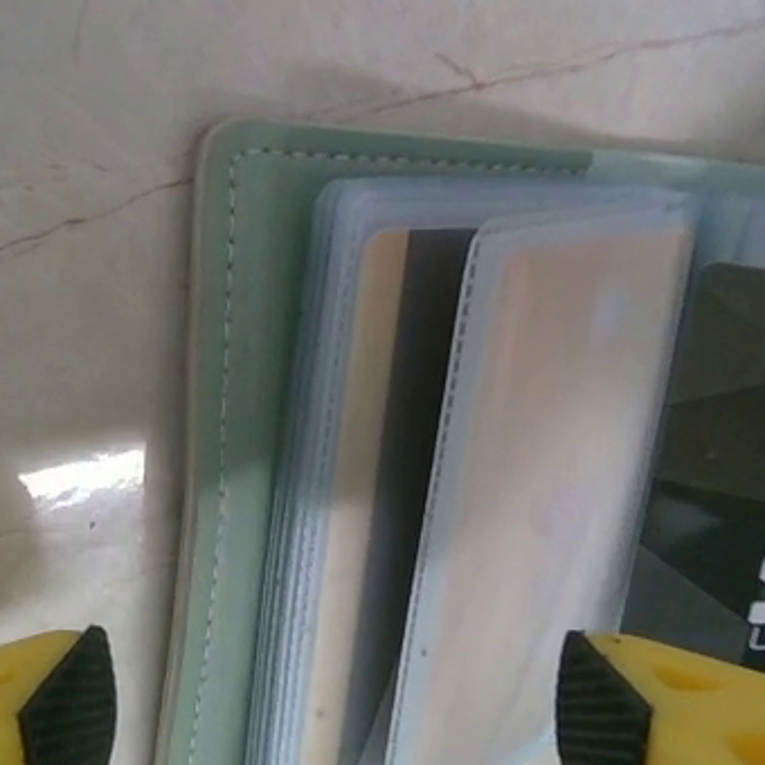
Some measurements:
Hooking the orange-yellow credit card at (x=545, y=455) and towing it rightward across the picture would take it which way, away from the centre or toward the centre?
away from the centre
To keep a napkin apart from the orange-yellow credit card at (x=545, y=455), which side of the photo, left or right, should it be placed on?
left
